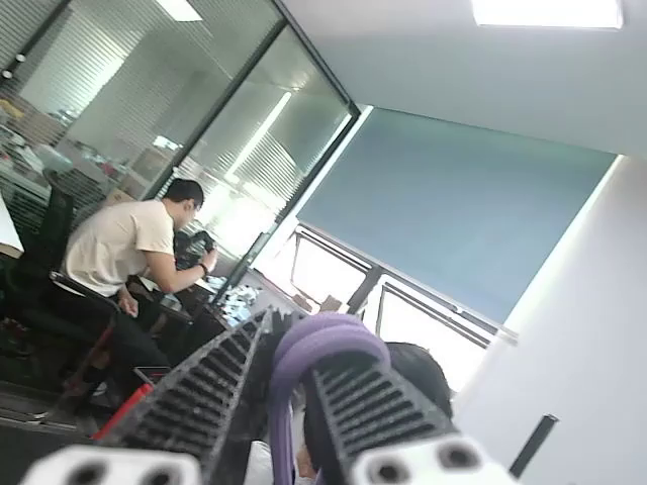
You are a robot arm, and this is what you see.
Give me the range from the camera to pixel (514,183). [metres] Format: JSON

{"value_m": 2.61}

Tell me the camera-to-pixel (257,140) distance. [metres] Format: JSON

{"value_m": 3.15}

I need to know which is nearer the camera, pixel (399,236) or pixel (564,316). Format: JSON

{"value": "pixel (564,316)"}

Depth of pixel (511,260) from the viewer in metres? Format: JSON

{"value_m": 2.44}

